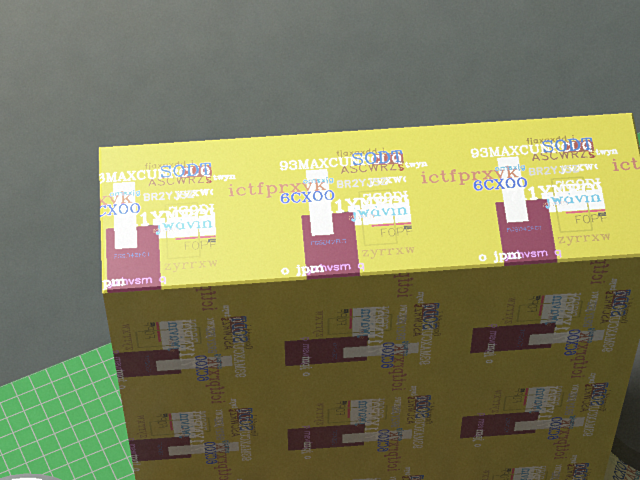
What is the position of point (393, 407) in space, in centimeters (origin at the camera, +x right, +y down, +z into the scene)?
(2.6, 5.9, 72.8)

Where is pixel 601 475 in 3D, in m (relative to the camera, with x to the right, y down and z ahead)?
(0.108, 0.090, 0.788)

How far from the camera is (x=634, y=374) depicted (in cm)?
81.8

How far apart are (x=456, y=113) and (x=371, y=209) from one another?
680 mm

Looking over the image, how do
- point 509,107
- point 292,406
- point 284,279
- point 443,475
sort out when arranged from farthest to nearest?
1. point 509,107
2. point 443,475
3. point 292,406
4. point 284,279

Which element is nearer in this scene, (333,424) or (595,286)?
(595,286)

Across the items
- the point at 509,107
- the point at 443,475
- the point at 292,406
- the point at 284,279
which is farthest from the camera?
the point at 509,107

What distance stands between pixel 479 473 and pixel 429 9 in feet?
1.657

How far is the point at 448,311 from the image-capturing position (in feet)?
2.212

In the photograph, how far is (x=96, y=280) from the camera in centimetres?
130.4

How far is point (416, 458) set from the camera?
763 mm

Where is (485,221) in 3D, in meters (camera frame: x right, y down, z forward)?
(0.053, -0.006, 0.661)

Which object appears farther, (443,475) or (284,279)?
(443,475)

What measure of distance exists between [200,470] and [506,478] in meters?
0.118

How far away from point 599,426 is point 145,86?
1.591 ft

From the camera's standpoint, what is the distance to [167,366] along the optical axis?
69.0cm

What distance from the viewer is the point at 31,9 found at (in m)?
1.070

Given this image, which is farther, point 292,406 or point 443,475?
point 443,475

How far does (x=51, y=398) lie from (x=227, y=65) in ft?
0.990

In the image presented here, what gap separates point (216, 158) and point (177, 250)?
3.8cm

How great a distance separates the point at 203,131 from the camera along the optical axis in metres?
1.226

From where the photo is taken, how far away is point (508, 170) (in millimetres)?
672

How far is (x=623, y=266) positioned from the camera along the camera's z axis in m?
0.659
